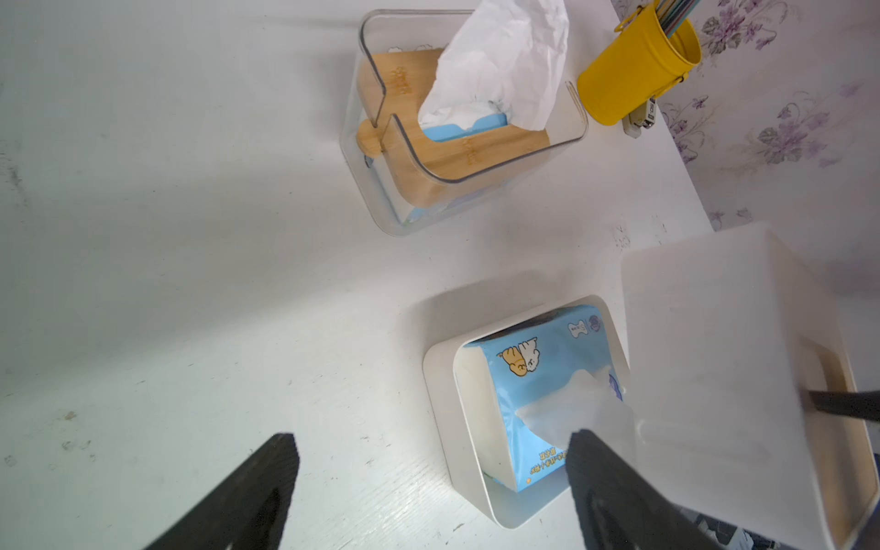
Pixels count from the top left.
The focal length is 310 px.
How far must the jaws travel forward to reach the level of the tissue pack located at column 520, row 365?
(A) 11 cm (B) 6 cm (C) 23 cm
(A)

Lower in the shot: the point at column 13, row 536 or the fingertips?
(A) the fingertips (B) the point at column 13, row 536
(B)

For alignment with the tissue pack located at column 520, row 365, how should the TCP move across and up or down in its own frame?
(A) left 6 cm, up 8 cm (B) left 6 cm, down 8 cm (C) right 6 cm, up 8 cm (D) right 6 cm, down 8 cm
(D)

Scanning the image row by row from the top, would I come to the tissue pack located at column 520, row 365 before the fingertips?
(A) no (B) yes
(B)

